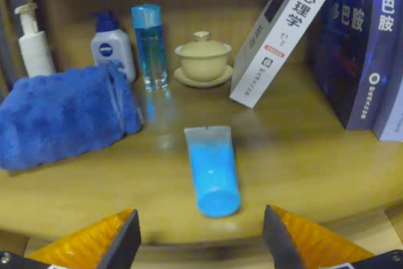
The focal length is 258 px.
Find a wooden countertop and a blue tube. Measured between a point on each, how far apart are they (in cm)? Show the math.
Wooden countertop: pixel (326, 169), depth ≈ 21.5 cm
Blue tube: pixel (213, 169), depth ≈ 18.1 cm
Difference in the image plane ≈ 10.6 cm
Depth difference = 21.5 − 18.1 = 3.4 cm
Straight-line distance = √(difference in the image plane² + depth difference²) = √(10.6² + 3.4²) = 11.1 cm
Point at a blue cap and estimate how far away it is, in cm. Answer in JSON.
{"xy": [107, 21], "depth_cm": 34.8}
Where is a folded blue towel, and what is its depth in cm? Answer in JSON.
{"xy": [62, 115], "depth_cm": 22.2}
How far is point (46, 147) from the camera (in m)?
0.215
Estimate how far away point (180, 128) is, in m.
0.289
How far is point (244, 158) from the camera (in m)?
0.239
